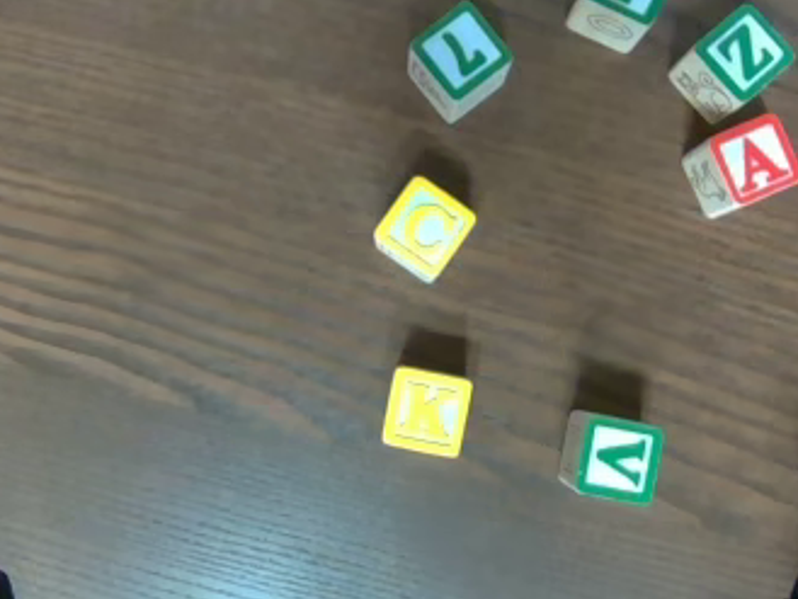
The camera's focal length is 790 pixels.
Prompt: Does the yellow-faced cube located at (430, 396) stretch wider than 1.8 inches?
Response: nope

Prompt: What depth does the camera see the yellow-faced cube located at (430, 396) at (inches)?
Response: The camera is 11.9 inches from the yellow-faced cube located at (430, 396).

